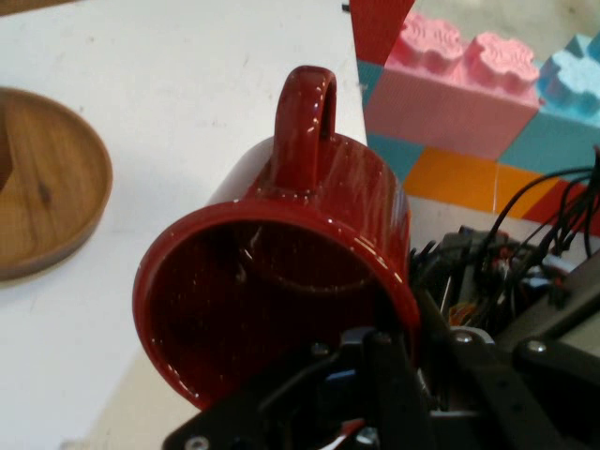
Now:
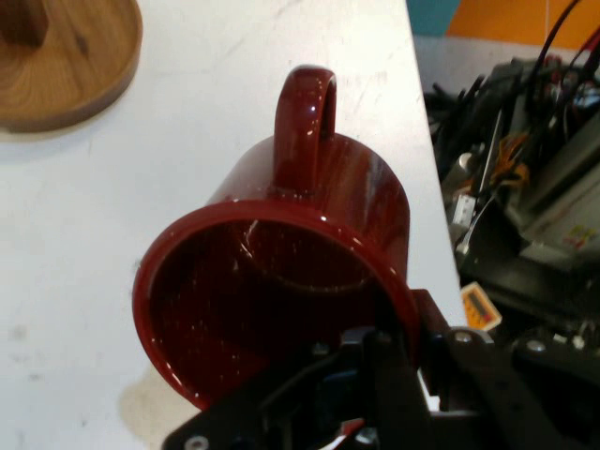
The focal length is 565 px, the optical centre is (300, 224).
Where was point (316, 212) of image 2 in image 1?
moved
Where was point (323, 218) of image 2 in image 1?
moved
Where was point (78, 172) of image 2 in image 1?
[13, 331]
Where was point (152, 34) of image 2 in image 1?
[120, 188]
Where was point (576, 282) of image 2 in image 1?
out of view
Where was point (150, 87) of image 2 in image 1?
[109, 243]
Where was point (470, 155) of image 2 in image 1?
hidden
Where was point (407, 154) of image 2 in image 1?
hidden
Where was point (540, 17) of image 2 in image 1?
[485, 186]
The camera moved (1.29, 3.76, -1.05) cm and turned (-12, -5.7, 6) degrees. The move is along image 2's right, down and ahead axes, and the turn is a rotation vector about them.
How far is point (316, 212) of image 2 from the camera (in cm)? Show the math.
Match in image 1: it moved, so can't triangulate
Estimated depth ~ 14.4 cm
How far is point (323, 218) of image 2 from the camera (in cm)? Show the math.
Match in image 1: it moved, so can't triangulate
Estimated depth ~ 14.4 cm
